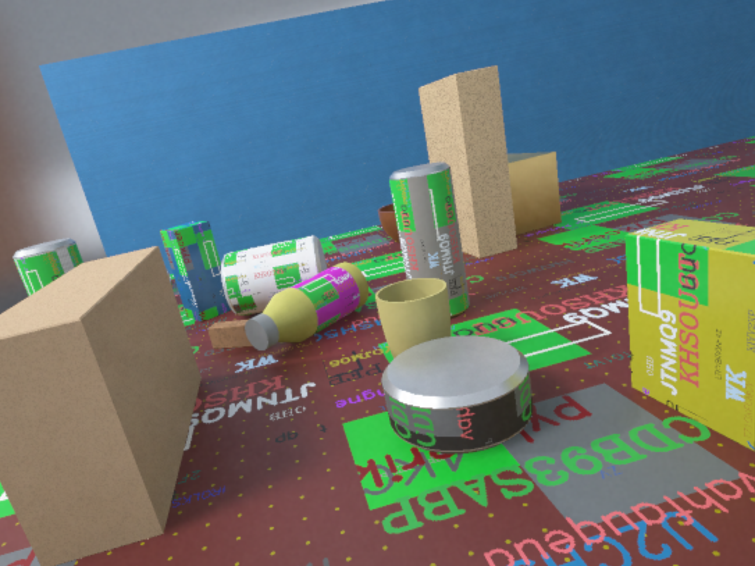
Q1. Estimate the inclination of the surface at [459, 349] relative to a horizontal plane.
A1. Approx. 0 deg

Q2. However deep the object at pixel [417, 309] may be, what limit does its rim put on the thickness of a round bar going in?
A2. Approx. 1.9 inches

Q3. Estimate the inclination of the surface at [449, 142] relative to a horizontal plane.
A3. Approx. 90 deg

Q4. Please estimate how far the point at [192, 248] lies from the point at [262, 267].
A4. Approx. 3.7 inches

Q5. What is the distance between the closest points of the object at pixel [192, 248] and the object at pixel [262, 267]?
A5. Approx. 0.5 inches

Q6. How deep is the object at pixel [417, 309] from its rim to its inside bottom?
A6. Approx. 2.2 inches

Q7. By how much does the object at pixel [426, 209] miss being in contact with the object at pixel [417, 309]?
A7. Approx. 2.2 inches

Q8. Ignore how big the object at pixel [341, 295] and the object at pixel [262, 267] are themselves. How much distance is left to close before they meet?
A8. Approx. 0.4 inches

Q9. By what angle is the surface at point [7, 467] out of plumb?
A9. Approx. 0 deg

